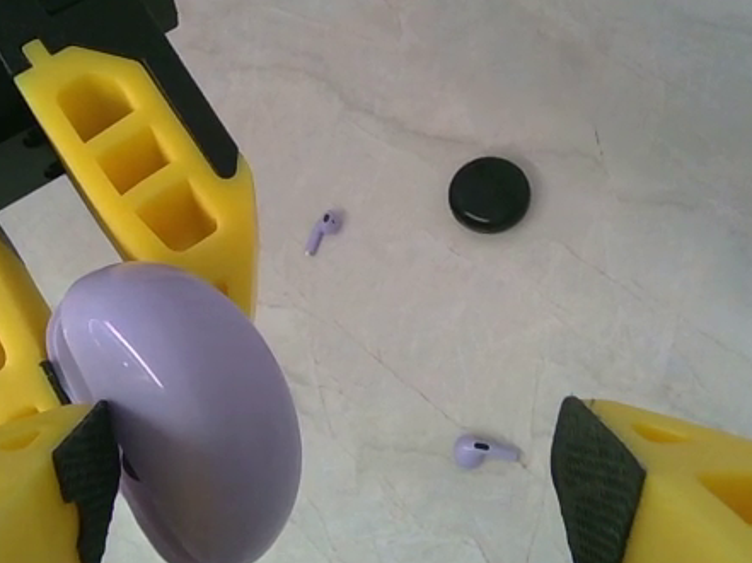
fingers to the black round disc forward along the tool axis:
0.30m
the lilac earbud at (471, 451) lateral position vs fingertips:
Right by 0.07m
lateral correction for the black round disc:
Right by 0.10m
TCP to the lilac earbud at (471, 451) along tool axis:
0.19m
